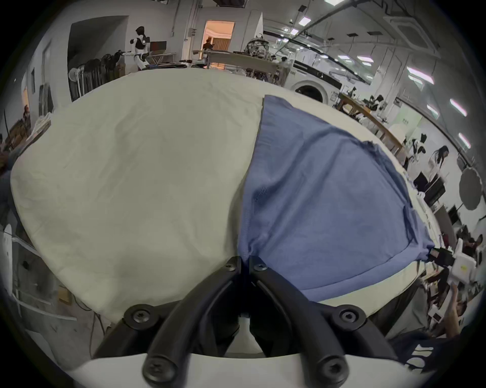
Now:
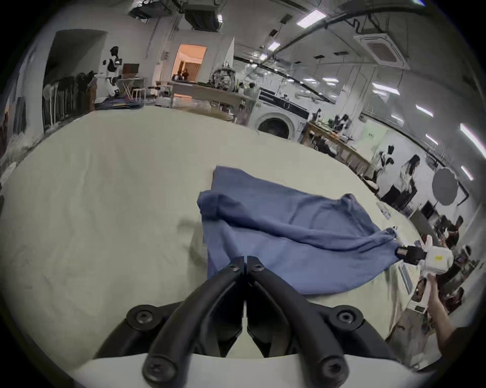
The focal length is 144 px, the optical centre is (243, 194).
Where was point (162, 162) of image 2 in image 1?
[220, 89]
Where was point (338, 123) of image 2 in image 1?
[372, 103]
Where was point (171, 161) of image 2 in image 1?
[227, 89]
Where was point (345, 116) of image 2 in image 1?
[380, 97]
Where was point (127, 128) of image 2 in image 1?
[181, 75]
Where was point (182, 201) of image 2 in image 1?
[241, 104]
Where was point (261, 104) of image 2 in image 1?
[296, 72]
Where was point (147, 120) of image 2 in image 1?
[196, 73]
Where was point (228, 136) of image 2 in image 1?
[268, 88]
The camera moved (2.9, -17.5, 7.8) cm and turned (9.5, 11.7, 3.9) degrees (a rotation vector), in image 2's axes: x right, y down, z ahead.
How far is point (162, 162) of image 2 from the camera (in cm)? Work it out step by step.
Match in image 1: (220, 89)
Lens distortion: too large to triangulate
Depth by eye: about 30.8 cm
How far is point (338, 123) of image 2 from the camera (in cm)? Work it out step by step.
Match in image 1: (372, 103)
Lens distortion: too large to triangulate
Depth by eye: about 347.0 cm
